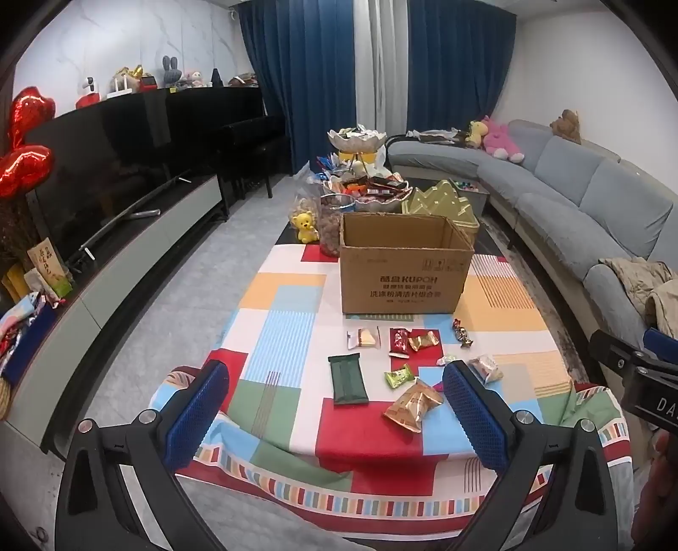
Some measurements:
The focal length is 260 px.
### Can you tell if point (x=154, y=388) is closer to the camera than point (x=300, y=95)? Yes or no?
Yes.

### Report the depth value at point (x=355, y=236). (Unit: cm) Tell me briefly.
About 55 centimeters.

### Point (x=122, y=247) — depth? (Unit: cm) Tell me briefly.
About 90 centimeters.

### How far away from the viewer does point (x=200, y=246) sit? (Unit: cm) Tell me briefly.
The camera is 160 centimeters from point (x=200, y=246).

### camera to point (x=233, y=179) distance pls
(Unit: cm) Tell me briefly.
Roughly 207 centimeters.

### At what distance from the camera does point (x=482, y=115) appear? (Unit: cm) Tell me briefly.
Close to 207 centimeters.

